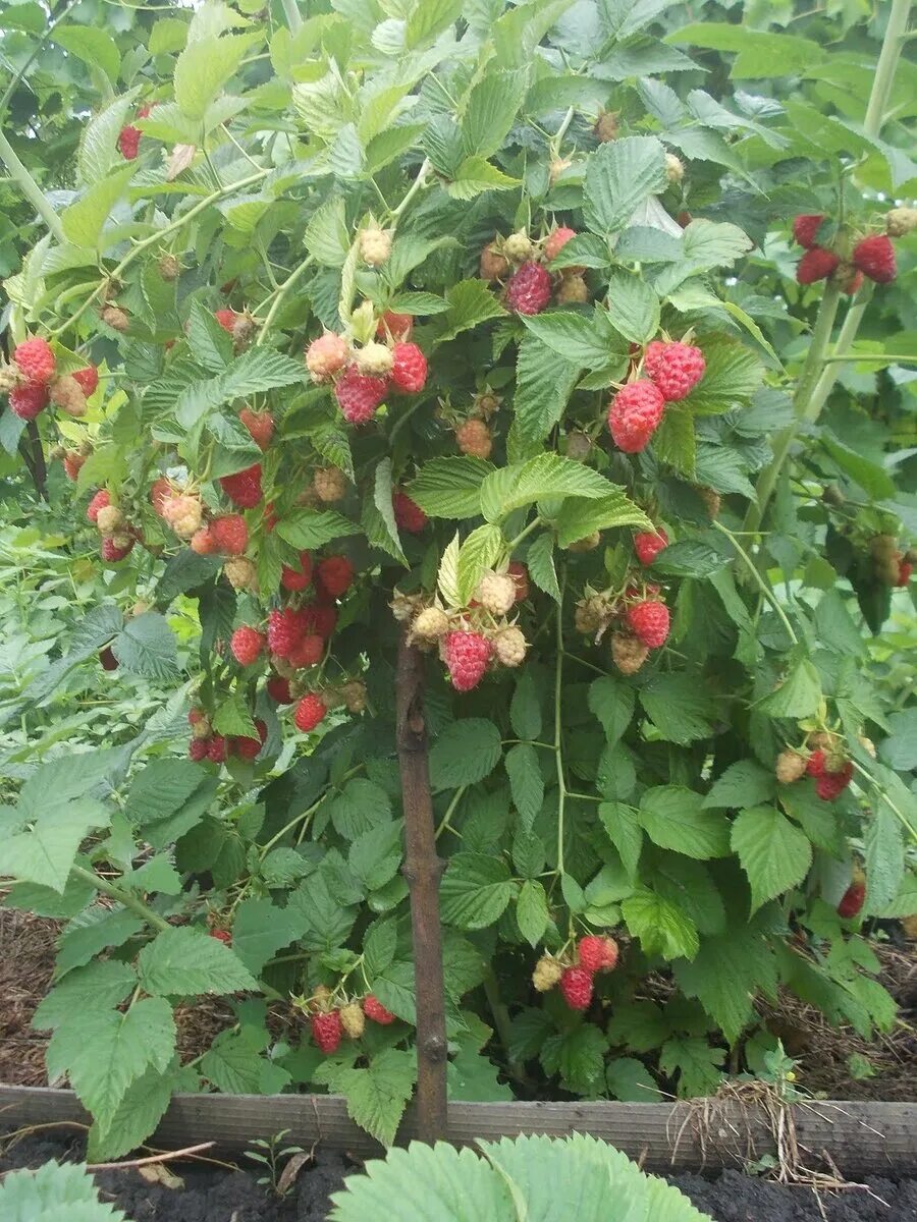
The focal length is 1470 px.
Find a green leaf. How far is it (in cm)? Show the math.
Pixel: (111, 1052)
Edges: (50, 1076), (171, 1012)
Size in the image = √((171 − 50)² + (1076 − 1012)²) = 137 px
Real size ≈ 7.8 cm
Depth = focal length × real size / size in the image = 1470 × 7.8 / 137 = 83.7 cm
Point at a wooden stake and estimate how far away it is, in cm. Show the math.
Pixel: (421, 894)
Edges: (406, 637), (435, 1141)
Size in the image = √((435 − 406)² + (1141 − 637)²) = 505 px
Real size ≈ 29.1 cm
Depth = focal length × real size / size in the image = 1470 × 29.1 / 505 = 84.7 cm
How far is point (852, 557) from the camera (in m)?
1.096
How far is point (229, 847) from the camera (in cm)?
101.6
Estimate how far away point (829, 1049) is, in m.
1.113
